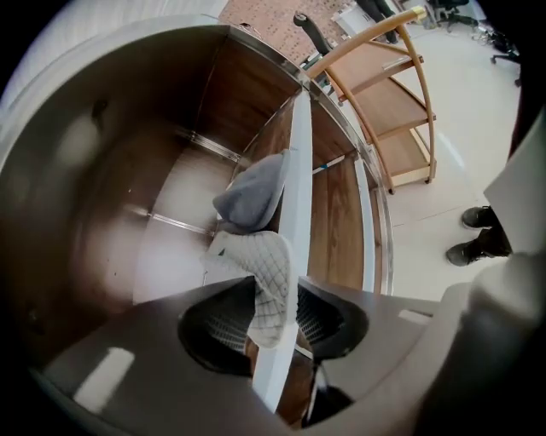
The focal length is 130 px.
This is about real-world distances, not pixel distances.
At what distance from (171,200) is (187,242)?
0.157 meters

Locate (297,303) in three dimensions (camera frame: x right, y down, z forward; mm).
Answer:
(19, 70, 91)

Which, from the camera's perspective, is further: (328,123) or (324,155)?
(324,155)

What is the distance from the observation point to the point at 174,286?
334 mm

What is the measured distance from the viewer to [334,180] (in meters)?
0.481

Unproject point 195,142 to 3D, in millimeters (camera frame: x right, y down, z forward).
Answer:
(-332, -317, 455)

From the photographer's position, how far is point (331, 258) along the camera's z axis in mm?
393

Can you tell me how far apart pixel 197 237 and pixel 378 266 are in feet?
2.479

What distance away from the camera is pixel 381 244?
484 millimetres

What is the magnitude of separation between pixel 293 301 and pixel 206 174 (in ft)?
1.721

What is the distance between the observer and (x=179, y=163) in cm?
40.8

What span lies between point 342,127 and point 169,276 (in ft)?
2.422

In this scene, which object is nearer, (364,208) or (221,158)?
(364,208)

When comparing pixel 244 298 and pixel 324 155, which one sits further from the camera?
pixel 324 155

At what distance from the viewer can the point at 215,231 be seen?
448 millimetres

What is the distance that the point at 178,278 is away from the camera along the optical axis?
0.348m

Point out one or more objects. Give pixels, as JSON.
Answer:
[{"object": "white shelf rail", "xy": [297, 169]}, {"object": "white quilted slipper", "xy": [257, 265]}, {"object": "grey slipper", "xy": [253, 191]}]

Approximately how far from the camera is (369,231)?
0.330 meters
